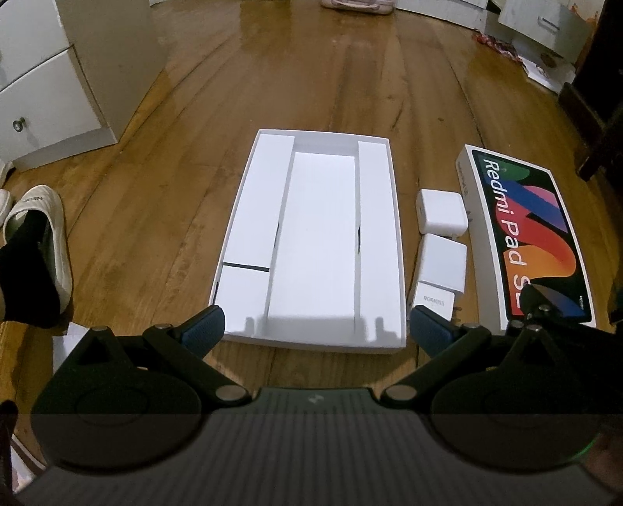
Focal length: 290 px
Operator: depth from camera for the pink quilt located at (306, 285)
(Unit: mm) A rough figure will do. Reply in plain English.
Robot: I don't see the pink quilt anywhere in the frame.
